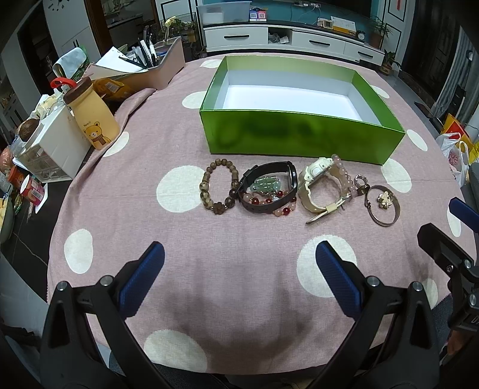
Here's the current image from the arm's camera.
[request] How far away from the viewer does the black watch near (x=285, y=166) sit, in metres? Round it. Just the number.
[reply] 0.21
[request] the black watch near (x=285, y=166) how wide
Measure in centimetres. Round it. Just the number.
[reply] 7
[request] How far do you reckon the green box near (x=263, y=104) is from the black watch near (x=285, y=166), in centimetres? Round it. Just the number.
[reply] 16
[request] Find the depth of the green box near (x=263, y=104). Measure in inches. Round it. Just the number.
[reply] 12
